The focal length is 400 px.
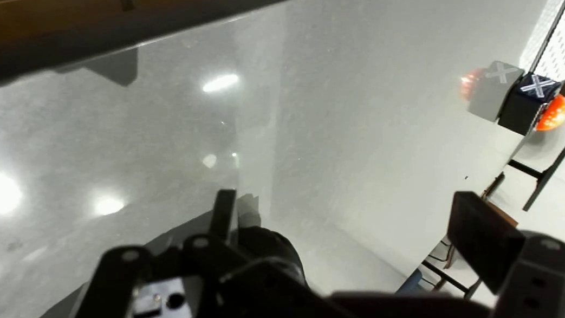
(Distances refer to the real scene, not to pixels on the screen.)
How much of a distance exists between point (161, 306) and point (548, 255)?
109 mm

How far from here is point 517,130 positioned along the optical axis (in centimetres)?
98.3

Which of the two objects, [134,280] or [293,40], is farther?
[293,40]

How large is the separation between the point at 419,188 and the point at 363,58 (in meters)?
0.492

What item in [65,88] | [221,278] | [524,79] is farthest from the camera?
[524,79]

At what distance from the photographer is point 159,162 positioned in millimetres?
236

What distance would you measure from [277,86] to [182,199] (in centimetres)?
10.4

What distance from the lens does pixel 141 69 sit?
0.196m

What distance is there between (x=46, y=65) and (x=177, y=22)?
6.8 cm

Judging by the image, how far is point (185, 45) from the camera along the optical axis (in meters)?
0.208

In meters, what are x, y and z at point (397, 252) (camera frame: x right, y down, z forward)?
(0.277, 0.225, 0.962)

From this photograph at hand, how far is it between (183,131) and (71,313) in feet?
0.441

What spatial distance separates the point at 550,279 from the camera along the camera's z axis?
0.094 m

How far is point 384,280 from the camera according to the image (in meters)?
1.024

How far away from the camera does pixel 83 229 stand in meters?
0.218

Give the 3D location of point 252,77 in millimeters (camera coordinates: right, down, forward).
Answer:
(-20, -53, 260)

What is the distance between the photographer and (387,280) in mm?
1053

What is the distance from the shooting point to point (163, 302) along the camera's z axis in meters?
0.111

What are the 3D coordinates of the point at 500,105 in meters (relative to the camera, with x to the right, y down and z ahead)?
(0.522, -0.128, 0.967)

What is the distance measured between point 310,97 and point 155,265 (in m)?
0.237

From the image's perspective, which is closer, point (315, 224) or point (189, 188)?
point (189, 188)

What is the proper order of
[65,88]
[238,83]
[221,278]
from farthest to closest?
[238,83], [65,88], [221,278]

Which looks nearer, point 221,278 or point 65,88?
point 221,278
